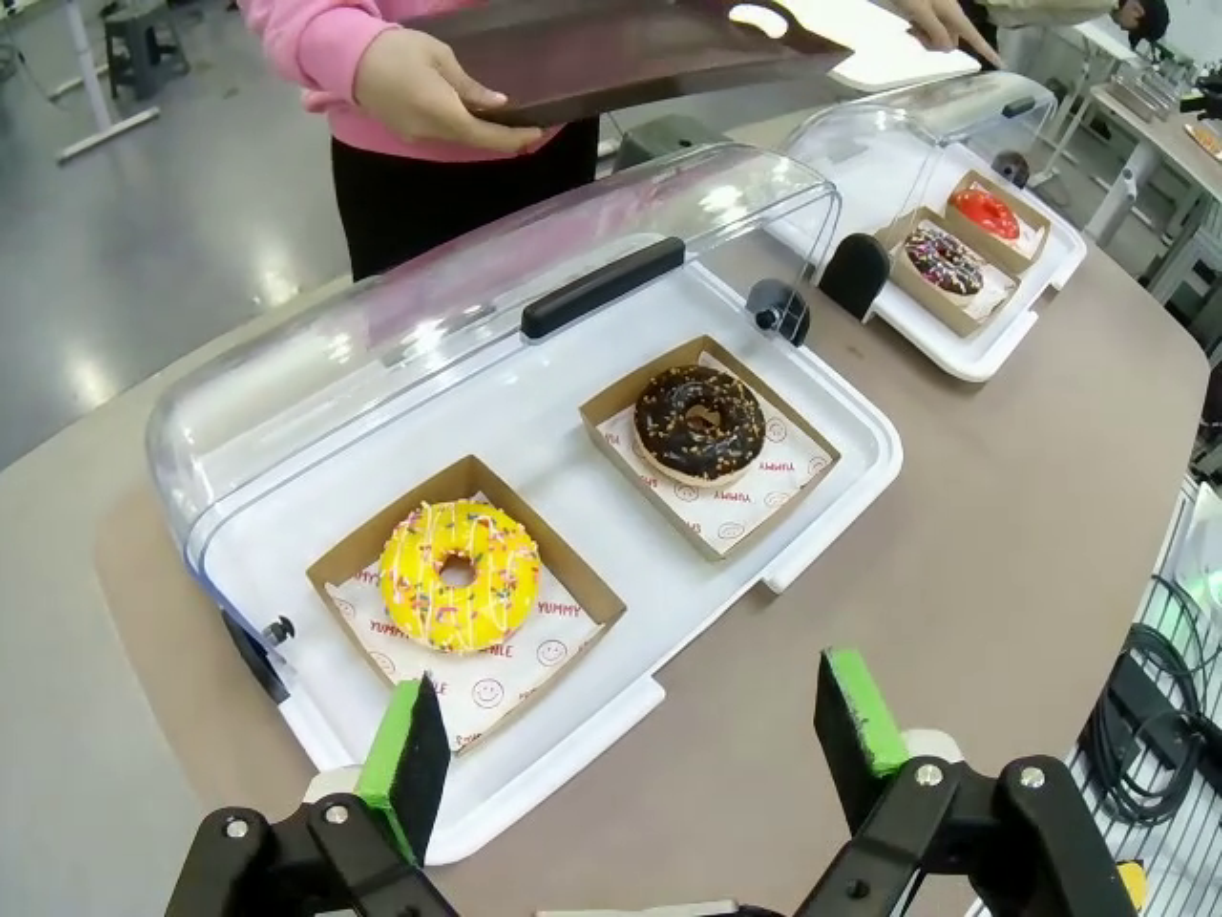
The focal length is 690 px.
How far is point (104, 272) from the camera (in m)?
1.748
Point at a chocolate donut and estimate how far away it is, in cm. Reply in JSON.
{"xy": [697, 421], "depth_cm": 47.9}
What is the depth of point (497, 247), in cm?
33.5
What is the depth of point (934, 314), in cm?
60.8
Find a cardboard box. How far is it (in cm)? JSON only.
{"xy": [621, 392], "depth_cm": 48.5}
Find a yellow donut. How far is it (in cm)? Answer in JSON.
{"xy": [451, 619], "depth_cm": 37.6}
